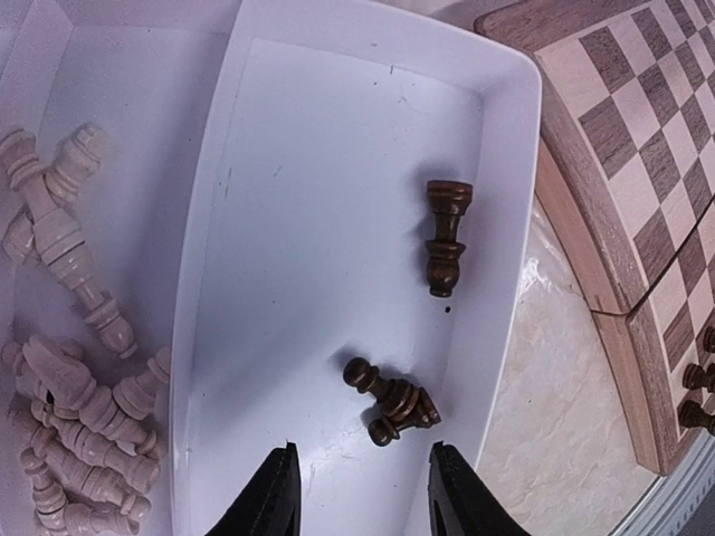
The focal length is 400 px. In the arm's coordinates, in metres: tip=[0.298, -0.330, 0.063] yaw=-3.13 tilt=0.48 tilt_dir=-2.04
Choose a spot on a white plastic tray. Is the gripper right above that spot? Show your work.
White plastic tray: pixel (324, 190)
Going straight down, the gripper lands at: (330, 397)
Gap right in the image ≈ -0.001 m
Gap up in the image ≈ 0.077 m
Image right, in the arm's axes = (cos(yaw), sin(yaw)) = (cos(-3.13), sin(-3.13)) = (-1.000, -0.012)
Image up, in the arm's axes = (-sin(yaw), cos(yaw)) = (0.012, -1.000)
Move = gap right × image right + gap up × image up = -0.001 × (-1.000, -0.012) + 0.077 × (0.012, -1.000) = (0.002, -0.077) m
Goal = tip + move = (0.298, -0.330) + (0.002, -0.077) = (0.300, -0.407) m
Distance to move = √(0.002² + (-0.077)²) = 0.077 m
Lined up (within 0.02 m)? 0.077 ≥ 0.02, so no
